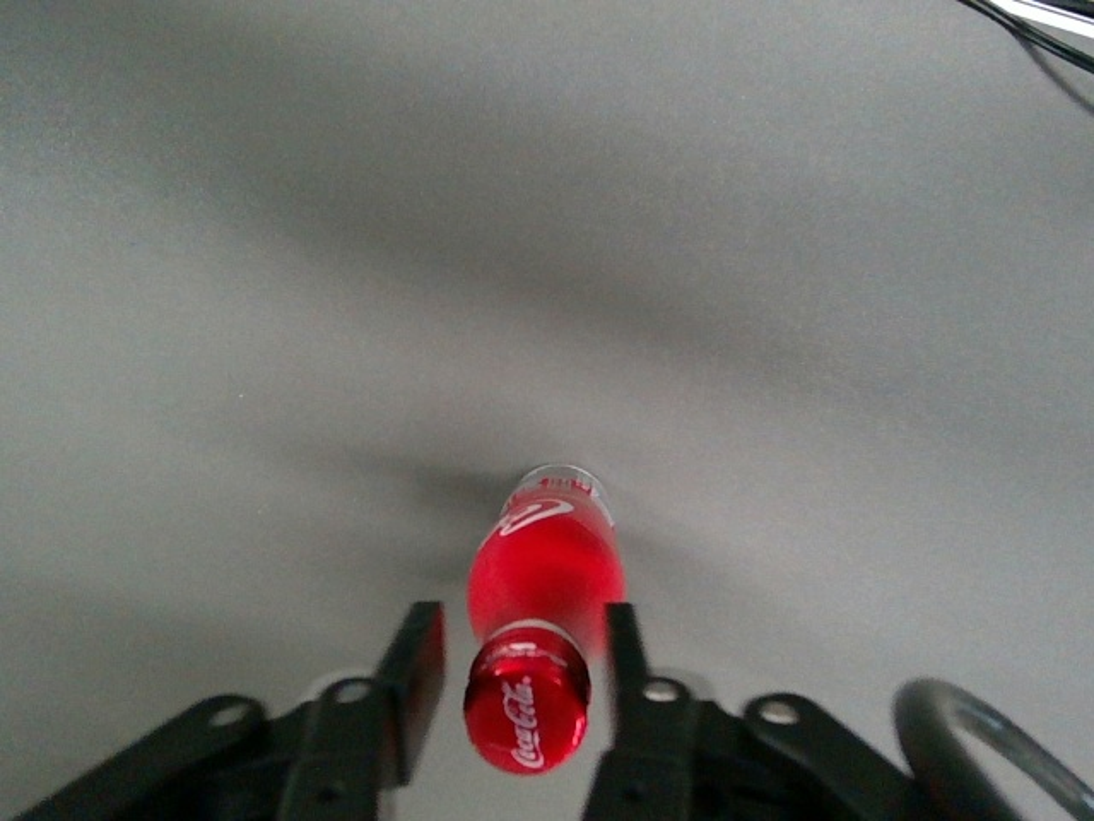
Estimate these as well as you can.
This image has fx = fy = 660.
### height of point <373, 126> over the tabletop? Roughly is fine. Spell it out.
zero centimetres

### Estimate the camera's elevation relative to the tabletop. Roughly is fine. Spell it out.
thirty-one centimetres

